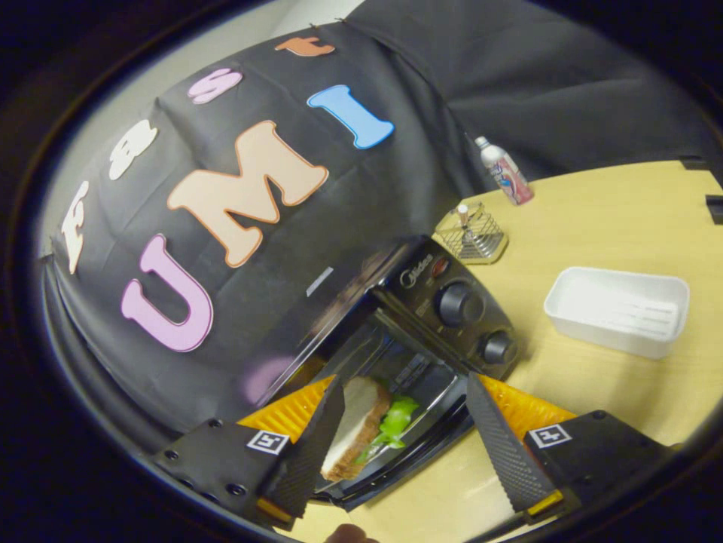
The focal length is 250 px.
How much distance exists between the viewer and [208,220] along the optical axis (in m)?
0.505

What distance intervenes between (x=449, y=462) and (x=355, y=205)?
62.1cm

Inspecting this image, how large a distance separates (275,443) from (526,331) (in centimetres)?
24.9

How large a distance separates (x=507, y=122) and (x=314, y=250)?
33.00 inches

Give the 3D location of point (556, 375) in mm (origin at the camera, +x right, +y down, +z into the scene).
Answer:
(161, 102, 143)

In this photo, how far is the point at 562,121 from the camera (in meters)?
0.450

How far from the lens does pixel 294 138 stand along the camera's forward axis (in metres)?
0.555

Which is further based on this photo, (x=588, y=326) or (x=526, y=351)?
(x=526, y=351)

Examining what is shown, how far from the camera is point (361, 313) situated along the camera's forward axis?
131 millimetres

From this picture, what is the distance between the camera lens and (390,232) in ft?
2.146

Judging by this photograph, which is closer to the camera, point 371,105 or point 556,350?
point 556,350

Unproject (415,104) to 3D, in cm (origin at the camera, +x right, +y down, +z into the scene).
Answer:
(14.9, -67.4, 65.8)

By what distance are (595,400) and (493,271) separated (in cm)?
26.2

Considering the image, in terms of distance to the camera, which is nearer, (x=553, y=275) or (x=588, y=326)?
(x=588, y=326)

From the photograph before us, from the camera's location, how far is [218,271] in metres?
0.528

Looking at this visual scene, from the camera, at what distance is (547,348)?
17.1 cm

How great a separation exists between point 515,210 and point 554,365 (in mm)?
386

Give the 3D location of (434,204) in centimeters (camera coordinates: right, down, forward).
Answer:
(21.2, -23.1, 68.8)

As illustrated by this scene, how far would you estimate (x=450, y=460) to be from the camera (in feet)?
0.486

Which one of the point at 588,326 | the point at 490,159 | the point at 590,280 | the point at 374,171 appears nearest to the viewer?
the point at 588,326

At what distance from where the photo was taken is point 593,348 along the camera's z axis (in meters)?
0.129

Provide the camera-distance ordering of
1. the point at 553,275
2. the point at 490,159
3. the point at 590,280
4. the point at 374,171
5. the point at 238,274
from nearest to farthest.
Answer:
the point at 590,280 → the point at 553,275 → the point at 490,159 → the point at 238,274 → the point at 374,171

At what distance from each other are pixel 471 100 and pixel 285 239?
33.81 inches
